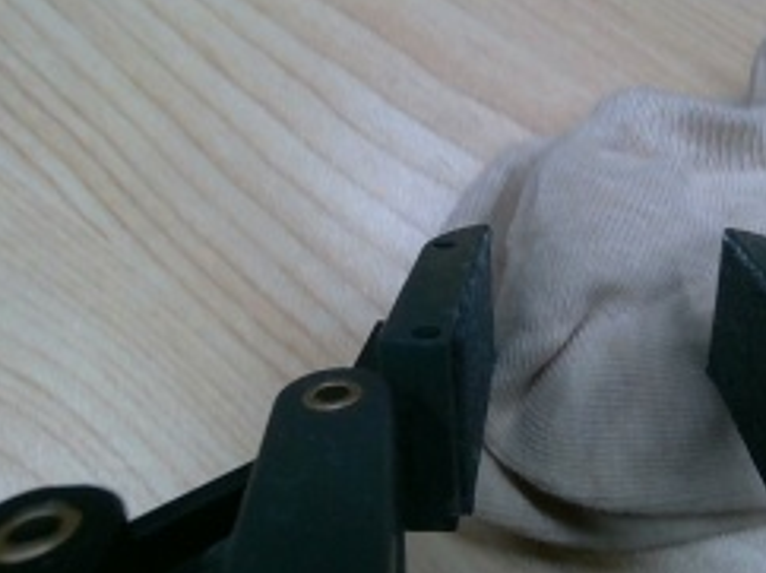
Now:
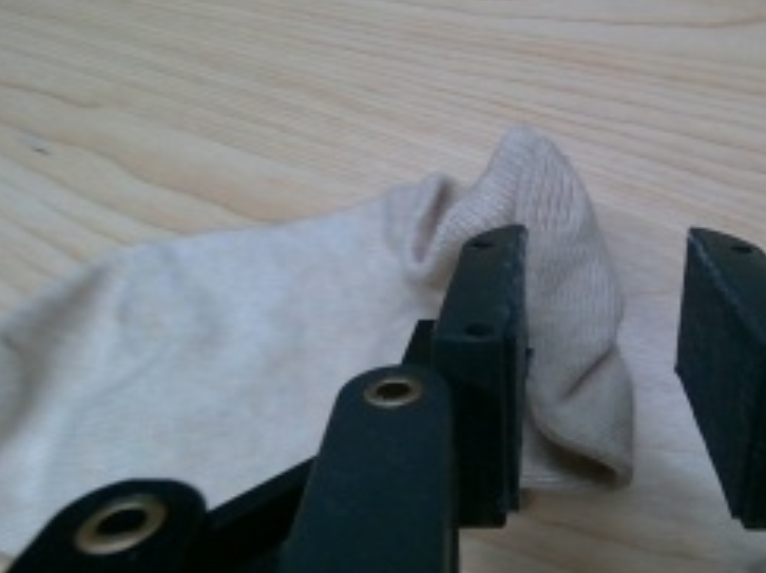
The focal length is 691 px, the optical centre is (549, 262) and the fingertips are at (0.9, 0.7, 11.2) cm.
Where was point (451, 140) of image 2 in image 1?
[699, 72]
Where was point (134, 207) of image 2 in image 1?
[294, 21]
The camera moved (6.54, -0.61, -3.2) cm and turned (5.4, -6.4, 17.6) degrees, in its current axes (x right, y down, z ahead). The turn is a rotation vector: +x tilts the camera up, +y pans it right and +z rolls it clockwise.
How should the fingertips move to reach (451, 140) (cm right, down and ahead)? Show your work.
Same point in image 1: (699, 72)
Lens distortion: small
With the camera's turn undone = (699, 72) rotated by (-5.4, 6.4, -17.6) degrees = (721, 88)
Disparity in x = 721 - 451 = 270 px
Pixels from centre = 721 - 549 = 172 px
Depth = (focal length * move right - pixels from centre * move ahead) / disparity = (691 * 6.54 - 172 * (-3.2)) / 270 = (4519.14 - (-550.4)) / 270 = 5069.54 / 270 = 18.8 cm
Right of the camera = (x - centre x) * depth / focal length = (451 - 549) * 18.8 / 691 = -2.7 cm
Down from the camera = (y - centre y) * depth / focal length = (140 - 262) * 18.8 / 691 = -3.3 cm
Offset = (right, down, depth) - fingertips = (-2.7, -3.3, 18.8) - (0.9, 0.7, 11.2) = (-3.6, -4.0, 7.6) cm
Is that point where the fingertips would close? no
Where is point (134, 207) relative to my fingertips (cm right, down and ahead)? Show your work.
Same point in image 1: (294, 21)
Lens distortion: small
With the camera's turn undone = (294, 21) rotated by (-5.4, 6.4, -17.6) degrees = (335, 169)
Disparity in x = 335 - 134 = 201 px
Pixels from centre = 335 - 549 = -214 px
Depth = (focal length * move right - pixels from centre * move ahead) / disparity = (691 * 6.54 - (-214) * (-3.2)) / 201 = (4519.14 - 684.8) / 201 = 3834.34 / 201 = 19.1 cm
Right of the camera = (x - centre x) * depth / focal length = (134 - 549) * 19.1 / 691 = -11.5 cm
Down from the camera = (y - centre y) * depth / focal length = (207 - 262) * 19.1 / 691 = -1.5 cm
Offset = (right, down, depth) - fingertips = (-11.5, -1.5, 19.1) - (0.9, 0.7, 11.2) = (-12.4, -2.2, 7.9) cm
Is that point where the fingertips would close? no
